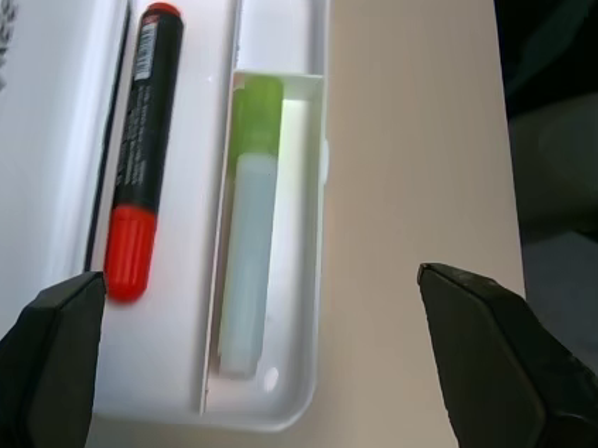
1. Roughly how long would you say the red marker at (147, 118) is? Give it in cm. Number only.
12.4
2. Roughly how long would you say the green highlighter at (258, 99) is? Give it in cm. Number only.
12.0
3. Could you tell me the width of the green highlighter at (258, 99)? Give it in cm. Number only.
1.6
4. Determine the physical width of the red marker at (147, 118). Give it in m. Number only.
0.016
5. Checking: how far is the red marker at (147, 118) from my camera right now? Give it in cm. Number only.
21.2
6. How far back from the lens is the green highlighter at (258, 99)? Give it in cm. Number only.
22.9
